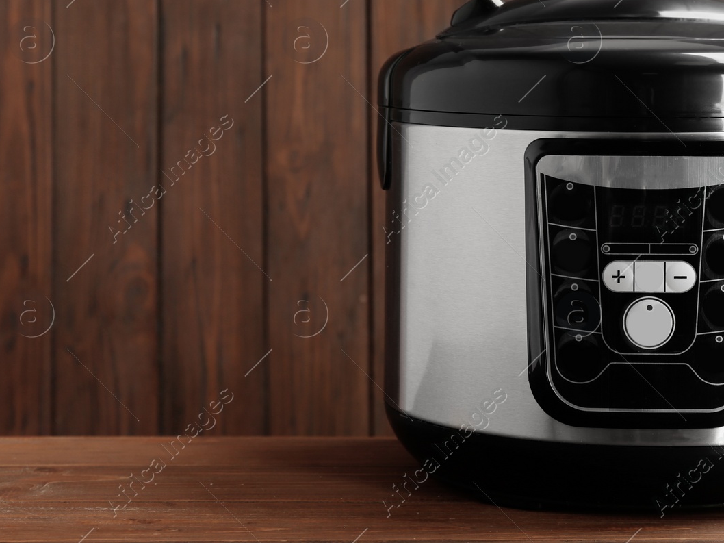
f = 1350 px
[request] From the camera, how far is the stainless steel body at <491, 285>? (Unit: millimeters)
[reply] 743 millimeters.
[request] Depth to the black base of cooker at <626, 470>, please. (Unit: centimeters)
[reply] 72 centimeters.
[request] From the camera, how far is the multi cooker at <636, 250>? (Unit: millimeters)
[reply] 720 millimeters.
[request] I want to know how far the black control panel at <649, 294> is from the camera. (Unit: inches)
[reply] 28 inches.
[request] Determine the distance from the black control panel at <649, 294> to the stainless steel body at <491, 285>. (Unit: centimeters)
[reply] 9 centimeters.
